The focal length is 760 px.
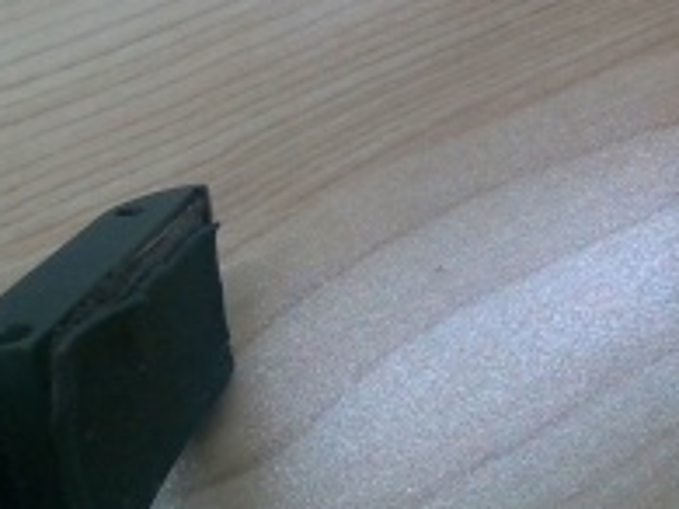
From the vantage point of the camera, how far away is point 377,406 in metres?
0.101

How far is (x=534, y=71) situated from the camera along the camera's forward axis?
11.7 cm

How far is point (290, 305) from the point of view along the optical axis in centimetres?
10.8

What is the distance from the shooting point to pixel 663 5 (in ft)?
0.390

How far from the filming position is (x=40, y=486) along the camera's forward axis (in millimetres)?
69

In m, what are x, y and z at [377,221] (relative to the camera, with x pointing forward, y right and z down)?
(0.111, 0.006, -0.005)

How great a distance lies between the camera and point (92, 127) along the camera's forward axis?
0.123 meters

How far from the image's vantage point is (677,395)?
3.74 inches

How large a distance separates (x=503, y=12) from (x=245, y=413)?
7.5cm

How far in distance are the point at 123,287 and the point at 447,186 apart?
52 mm

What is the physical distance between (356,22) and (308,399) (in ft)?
0.203

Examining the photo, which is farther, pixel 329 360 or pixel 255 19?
pixel 255 19

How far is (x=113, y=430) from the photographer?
7.4 centimetres

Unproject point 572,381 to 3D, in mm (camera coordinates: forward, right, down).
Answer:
(98, 31, 17)

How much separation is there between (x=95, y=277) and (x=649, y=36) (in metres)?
0.092

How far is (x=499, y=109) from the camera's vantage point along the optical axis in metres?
0.115

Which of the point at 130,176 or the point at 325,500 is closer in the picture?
the point at 325,500

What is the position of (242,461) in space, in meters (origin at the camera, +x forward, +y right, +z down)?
(0.101, -0.012, 0.026)

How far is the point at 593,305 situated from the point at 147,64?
0.079 meters

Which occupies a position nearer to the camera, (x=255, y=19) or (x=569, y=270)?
(x=569, y=270)
